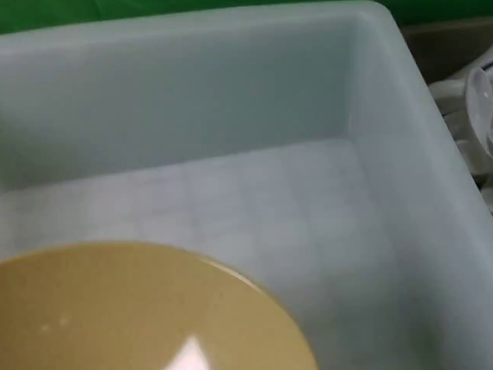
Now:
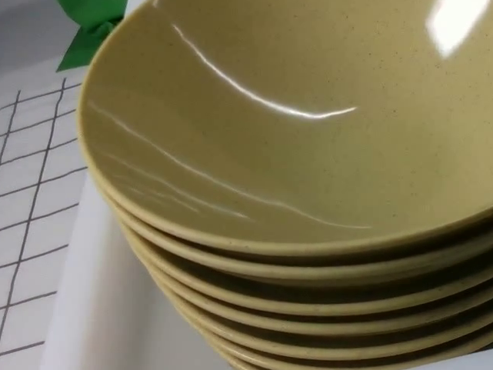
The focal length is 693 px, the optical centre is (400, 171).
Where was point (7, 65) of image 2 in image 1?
out of view
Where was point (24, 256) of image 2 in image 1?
out of view
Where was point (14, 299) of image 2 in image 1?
out of view
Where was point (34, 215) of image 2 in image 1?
out of view
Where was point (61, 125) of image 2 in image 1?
out of view
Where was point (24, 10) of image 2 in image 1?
out of view
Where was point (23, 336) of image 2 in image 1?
out of view
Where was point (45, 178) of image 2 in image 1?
out of view
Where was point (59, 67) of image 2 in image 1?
out of view
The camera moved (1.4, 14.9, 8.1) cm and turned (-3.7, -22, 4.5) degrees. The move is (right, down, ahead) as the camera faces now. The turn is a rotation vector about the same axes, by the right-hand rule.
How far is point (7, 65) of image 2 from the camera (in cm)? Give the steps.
Same point in image 1: out of view, so can't triangulate
Depth ≈ 66.4 cm
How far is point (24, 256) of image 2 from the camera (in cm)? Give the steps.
Same point in image 1: out of view, so can't triangulate
Depth ≈ 49.3 cm
